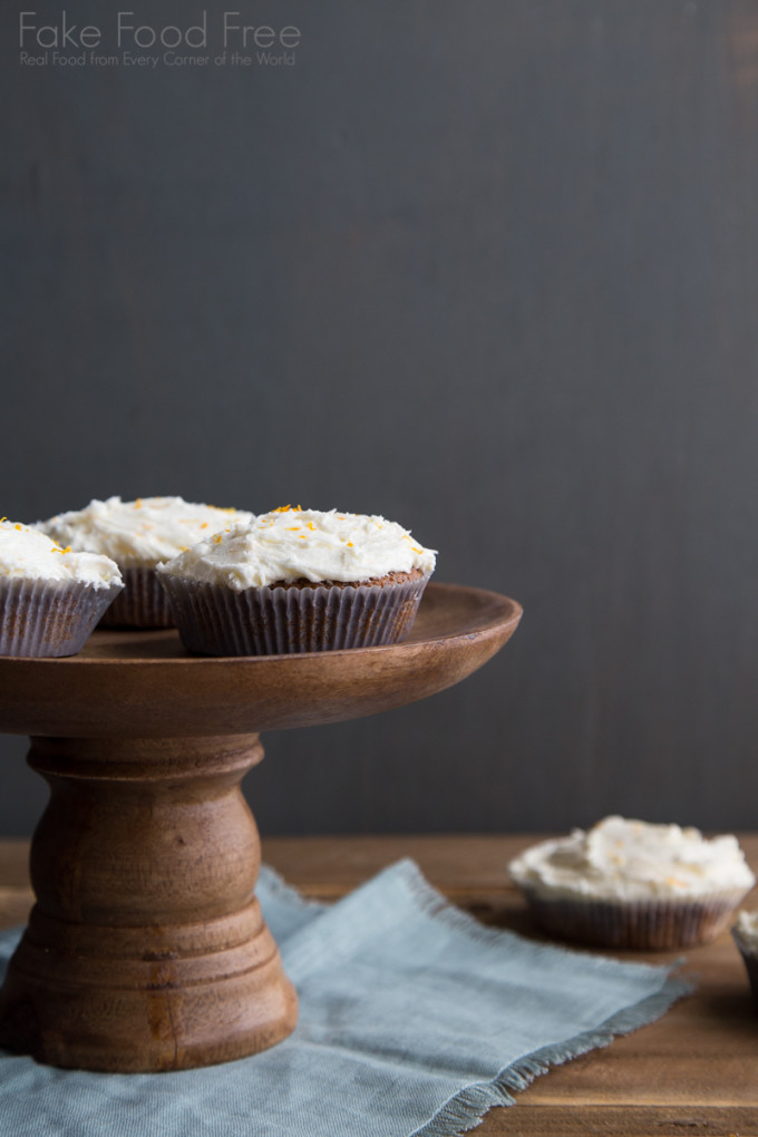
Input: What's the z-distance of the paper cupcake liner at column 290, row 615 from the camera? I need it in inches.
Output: 18.6 inches or so.
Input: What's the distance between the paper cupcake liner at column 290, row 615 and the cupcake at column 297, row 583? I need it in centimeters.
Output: About 0.9 centimeters, straight-line.
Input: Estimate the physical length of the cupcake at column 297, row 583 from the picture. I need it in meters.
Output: 0.070 meters, roughly.
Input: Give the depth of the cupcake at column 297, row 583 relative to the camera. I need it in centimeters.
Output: It's about 47.3 centimeters away.
